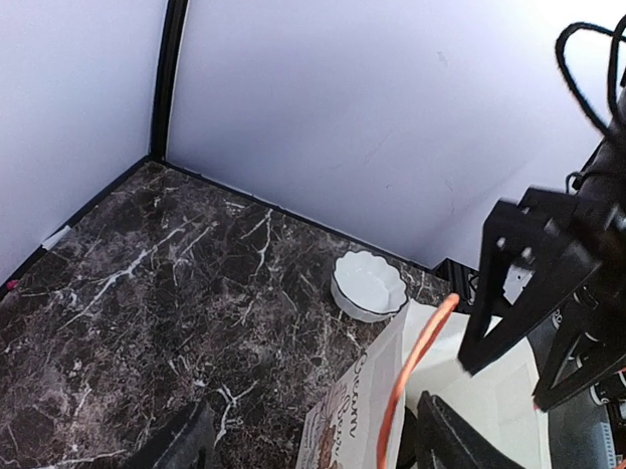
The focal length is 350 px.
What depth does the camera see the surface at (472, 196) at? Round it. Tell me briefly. Looks like 66 cm.
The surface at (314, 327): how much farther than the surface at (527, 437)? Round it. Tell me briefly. Approximately 33 cm.
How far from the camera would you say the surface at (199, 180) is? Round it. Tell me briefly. Somewhere near 69 cm.
